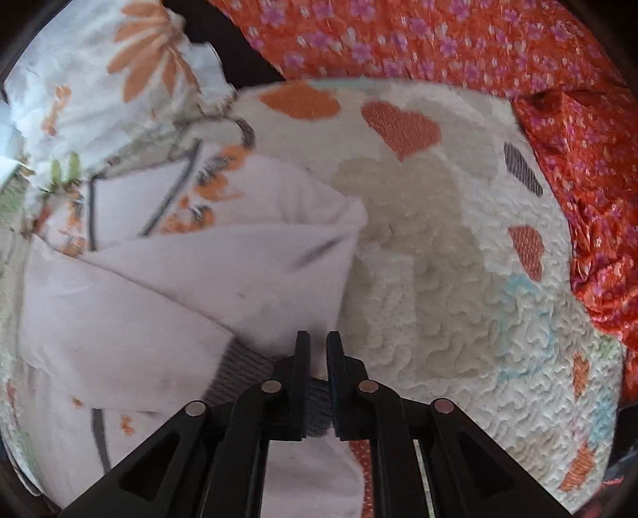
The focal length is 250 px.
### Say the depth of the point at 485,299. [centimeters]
approximately 17.1 centimeters

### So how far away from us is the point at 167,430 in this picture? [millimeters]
approximately 55 millimeters

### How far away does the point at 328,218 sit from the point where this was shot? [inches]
approximately 7.0 inches

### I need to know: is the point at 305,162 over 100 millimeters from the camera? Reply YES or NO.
YES

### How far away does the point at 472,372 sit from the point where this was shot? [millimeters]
approximately 154 millimeters

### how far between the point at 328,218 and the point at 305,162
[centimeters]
approximately 6.7 centimeters

